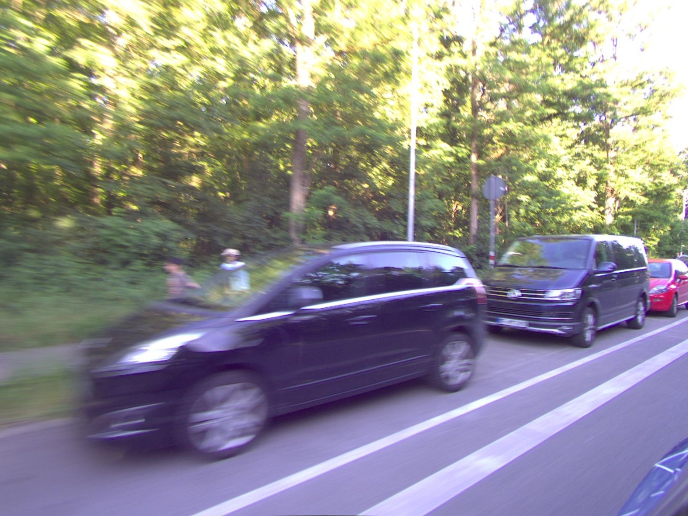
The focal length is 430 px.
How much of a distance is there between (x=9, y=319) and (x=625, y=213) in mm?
33387

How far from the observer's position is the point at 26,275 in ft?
27.8

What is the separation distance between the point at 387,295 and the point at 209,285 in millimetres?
1778

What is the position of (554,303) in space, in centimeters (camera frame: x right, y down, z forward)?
(343, 71, 715)

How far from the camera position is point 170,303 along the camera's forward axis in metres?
3.66

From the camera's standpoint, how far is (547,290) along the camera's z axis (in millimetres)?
7343

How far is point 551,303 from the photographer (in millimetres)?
7185

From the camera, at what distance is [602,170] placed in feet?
98.6

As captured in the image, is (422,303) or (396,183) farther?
(396,183)

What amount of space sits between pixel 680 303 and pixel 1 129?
15.8 meters

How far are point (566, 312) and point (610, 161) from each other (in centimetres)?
2672

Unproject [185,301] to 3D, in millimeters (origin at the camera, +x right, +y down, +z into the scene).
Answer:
(-1458, 386, 3875)

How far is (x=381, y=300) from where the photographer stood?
4.15 metres

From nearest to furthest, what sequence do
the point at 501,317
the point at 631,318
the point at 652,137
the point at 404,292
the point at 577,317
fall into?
the point at 404,292 < the point at 577,317 < the point at 501,317 < the point at 631,318 < the point at 652,137

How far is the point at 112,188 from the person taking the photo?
12.4 m

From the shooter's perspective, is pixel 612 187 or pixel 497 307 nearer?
pixel 497 307

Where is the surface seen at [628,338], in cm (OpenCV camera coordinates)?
(520, 141, 805)

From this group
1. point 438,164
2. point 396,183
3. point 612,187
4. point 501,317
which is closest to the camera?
point 501,317

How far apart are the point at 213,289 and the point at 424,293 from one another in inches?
90.9

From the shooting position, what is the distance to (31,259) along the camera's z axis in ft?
30.5

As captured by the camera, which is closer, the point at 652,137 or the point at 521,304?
the point at 521,304

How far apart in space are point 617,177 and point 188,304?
34.6 metres

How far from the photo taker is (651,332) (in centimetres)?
871
